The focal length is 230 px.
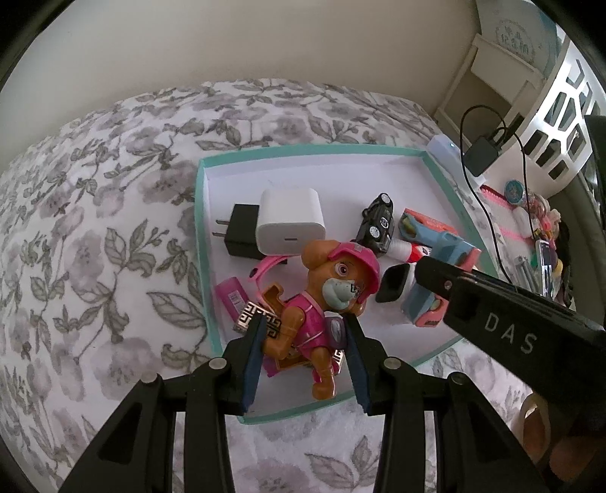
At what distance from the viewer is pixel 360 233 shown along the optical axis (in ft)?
0.664

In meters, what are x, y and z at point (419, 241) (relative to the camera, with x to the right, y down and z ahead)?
(0.115, -0.019, 0.210)

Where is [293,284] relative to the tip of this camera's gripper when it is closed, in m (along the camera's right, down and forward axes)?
(-0.007, -0.015, 0.059)

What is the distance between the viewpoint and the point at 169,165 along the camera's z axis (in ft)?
0.746

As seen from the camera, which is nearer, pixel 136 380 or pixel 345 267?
pixel 345 267

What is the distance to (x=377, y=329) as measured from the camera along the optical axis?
18.5cm

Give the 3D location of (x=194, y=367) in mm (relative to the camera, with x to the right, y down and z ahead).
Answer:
(-83, 82, 152)

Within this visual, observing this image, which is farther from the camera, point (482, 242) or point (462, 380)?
point (482, 242)

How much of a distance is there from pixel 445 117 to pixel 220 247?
0.622 metres

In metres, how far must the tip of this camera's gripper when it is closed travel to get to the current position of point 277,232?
0.054

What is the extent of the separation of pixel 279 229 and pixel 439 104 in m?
0.646

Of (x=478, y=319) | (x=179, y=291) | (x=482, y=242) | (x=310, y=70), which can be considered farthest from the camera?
(x=310, y=70)

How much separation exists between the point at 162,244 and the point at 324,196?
16.8cm

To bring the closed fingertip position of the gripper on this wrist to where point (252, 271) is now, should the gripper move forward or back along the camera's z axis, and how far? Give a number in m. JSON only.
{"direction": "forward", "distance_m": 0.027}

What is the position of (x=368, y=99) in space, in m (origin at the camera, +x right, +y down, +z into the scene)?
(0.133, -0.324, 0.373)

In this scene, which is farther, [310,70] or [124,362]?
[310,70]

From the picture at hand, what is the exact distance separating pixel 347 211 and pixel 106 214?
0.269 metres

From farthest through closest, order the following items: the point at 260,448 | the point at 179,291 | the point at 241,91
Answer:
1. the point at 241,91
2. the point at 179,291
3. the point at 260,448

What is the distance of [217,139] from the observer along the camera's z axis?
0.824 feet

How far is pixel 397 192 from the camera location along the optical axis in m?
0.258

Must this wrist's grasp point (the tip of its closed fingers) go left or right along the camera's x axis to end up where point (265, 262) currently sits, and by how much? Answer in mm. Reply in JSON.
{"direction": "left", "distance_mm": 24}

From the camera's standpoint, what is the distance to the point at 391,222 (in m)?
0.202

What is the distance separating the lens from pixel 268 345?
0.330ft

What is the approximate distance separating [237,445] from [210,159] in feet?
0.828

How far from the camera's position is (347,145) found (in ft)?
0.785

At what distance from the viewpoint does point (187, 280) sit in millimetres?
180

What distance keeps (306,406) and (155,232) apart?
0.200 metres
